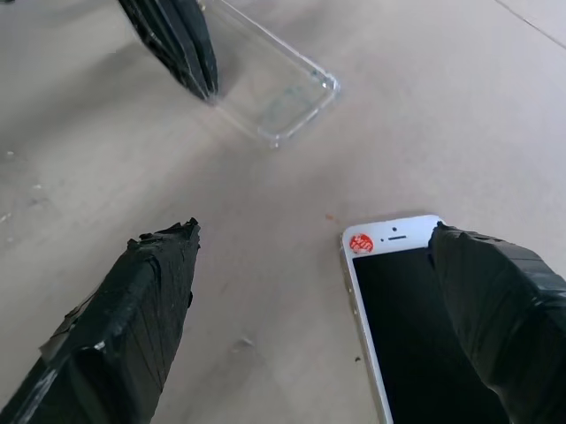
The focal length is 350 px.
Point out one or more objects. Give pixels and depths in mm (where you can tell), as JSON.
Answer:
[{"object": "phone", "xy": [398, 309]}, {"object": "case", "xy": [279, 101], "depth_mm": 200}]

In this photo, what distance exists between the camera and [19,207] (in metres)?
0.165

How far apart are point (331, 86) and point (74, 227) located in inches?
6.21

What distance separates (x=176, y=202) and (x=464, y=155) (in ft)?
0.519

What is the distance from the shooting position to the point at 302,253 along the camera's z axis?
167 millimetres

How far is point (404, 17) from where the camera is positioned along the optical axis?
237 millimetres

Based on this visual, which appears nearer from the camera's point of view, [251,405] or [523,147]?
[251,405]

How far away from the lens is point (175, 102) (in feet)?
0.640

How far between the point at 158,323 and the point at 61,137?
0.512ft

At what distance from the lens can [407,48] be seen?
0.738 feet

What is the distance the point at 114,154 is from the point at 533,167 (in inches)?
9.00

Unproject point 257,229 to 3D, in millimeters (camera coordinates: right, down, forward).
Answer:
(-10, 8, 170)

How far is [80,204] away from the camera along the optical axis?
0.553 ft

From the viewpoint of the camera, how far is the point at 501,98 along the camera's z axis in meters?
0.213

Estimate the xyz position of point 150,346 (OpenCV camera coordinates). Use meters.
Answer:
(-0.024, 0.026, 0.067)

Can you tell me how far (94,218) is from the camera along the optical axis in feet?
0.545
